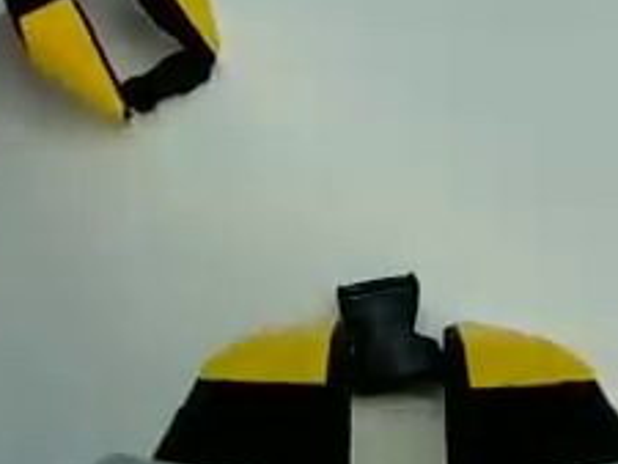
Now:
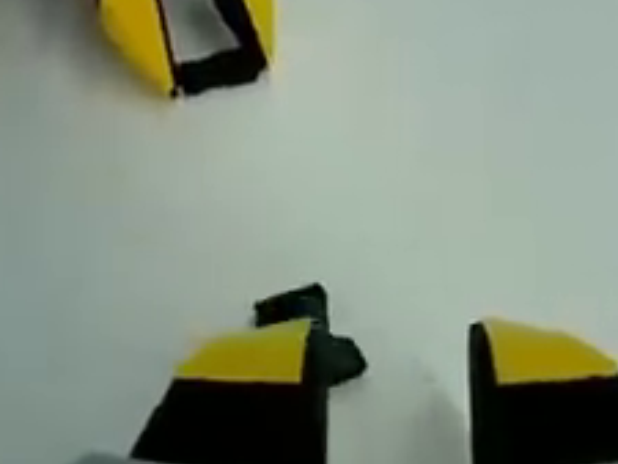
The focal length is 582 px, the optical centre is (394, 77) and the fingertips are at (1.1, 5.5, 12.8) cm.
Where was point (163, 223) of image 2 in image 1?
[141, 258]
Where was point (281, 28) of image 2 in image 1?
[219, 17]
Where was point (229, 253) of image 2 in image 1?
[211, 265]
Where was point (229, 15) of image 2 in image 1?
[162, 17]
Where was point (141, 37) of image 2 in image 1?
[77, 63]
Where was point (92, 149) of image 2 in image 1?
[52, 192]
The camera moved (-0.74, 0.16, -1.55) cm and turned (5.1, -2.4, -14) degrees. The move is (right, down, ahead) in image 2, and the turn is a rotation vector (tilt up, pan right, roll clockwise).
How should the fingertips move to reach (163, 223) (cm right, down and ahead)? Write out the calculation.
In image 1: (141, 258)
Lens distortion: too large to triangulate
Depth ≈ 16.4 cm
Right of the camera ≈ -7.1 cm
Down from the camera ≈ 4.5 cm
Offset = (right, down, depth) - fingertips = (-7.1, 4.5, 16.4) - (1.1, 5.5, 12.8) = (-8.2, -1.0, 3.6) cm
If I closed now, would that point be between the fingertips? no
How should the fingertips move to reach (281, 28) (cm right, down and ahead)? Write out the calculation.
In image 1: (219, 17)
Lens distortion: too large to triangulate
Depth ≈ 26.0 cm
Right of the camera = (x - centre x) · depth / focal length = (281 - 394) · 26.0 / 582 = -5.0 cm
Down from the camera = (y - centre y) · depth / focal length = (28 - 77) · 26.0 / 582 = -2.2 cm
Offset = (right, down, depth) - fingertips = (-5.0, -2.2, 26.0) - (1.1, 5.5, 12.8) = (-6.1, -7.7, 13.2) cm
If I closed now, would that point be between the fingertips? no
